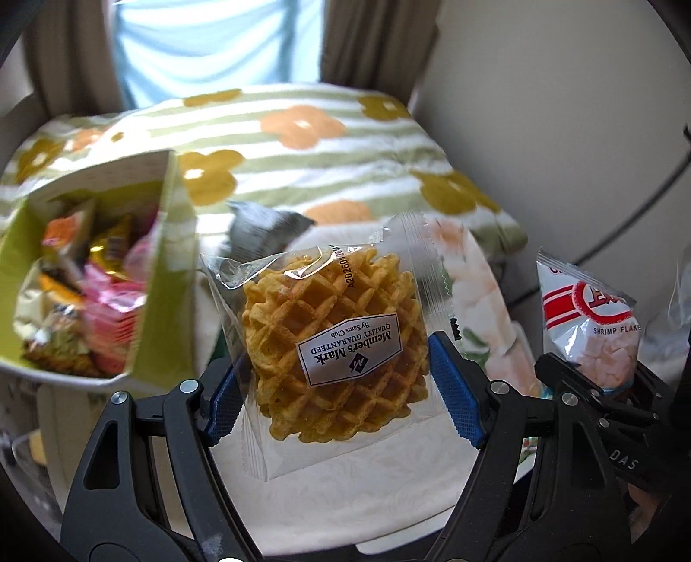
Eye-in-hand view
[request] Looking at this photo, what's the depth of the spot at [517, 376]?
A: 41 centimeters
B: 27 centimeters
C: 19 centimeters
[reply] B: 27 centimeters
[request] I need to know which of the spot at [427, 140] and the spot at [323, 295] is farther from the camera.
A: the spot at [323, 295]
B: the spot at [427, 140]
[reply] B: the spot at [427, 140]
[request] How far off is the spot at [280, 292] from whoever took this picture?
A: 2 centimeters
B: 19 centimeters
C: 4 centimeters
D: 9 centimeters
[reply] D: 9 centimeters
